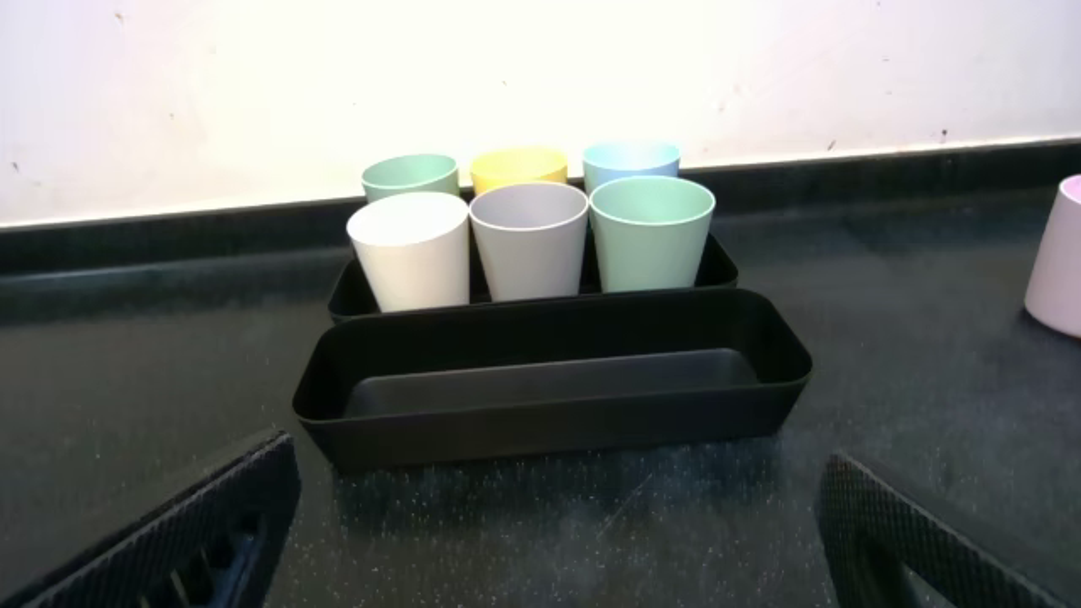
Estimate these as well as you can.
Query: Tell me how wide the teal cup at (651, 210) is. Report lengths in millimetres. No need to be exact.
Result: 74mm
Query: The yellow cup at (516, 166) or the black tray at (460, 382), farther from camera?
Result: the yellow cup
Query: Please tell me the depth of the white cup at (423, 217) as seen from the camera. Report lengths in millimetres. No need to be exact.
Result: 396mm
